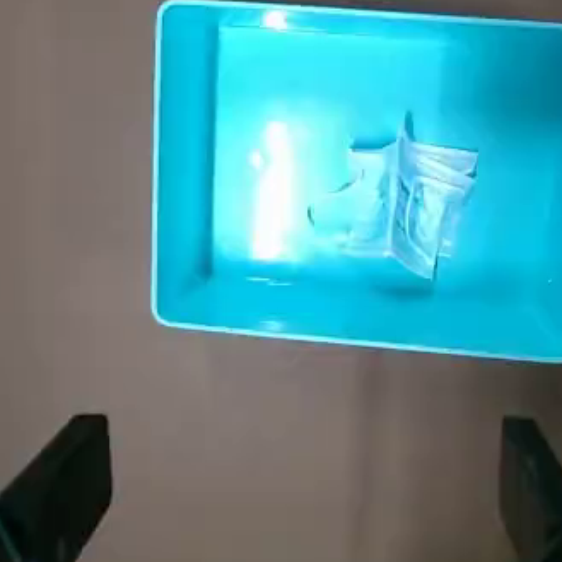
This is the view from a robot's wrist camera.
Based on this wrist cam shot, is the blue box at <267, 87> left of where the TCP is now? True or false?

true

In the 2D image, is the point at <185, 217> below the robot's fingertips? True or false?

false

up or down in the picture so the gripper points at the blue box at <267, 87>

up

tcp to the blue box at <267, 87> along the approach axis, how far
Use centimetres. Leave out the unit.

42.9

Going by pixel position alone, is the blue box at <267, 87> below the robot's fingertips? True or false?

false

